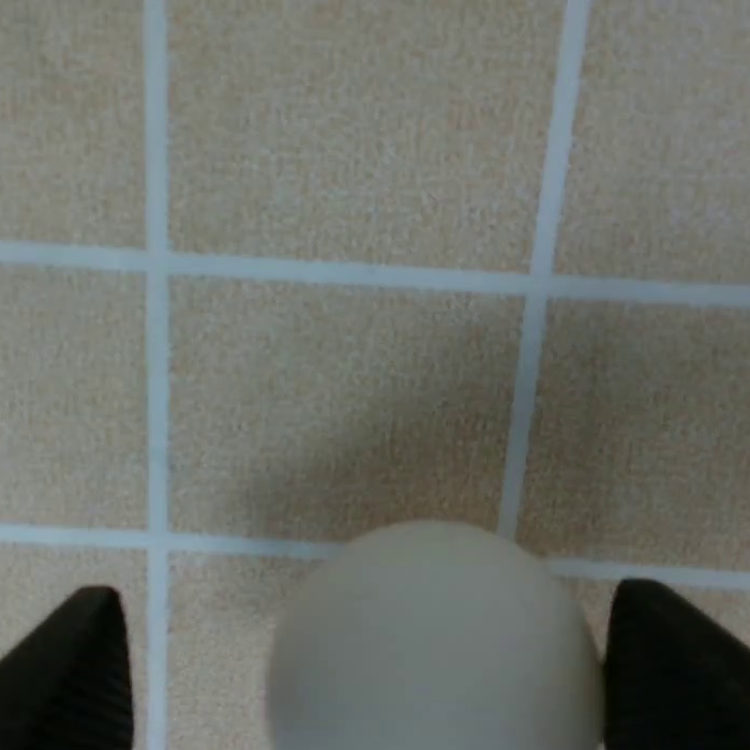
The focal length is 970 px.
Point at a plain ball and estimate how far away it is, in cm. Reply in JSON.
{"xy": [436, 668], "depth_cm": 10.3}
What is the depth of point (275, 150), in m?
0.118
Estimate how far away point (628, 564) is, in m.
0.136
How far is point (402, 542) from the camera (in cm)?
11.6
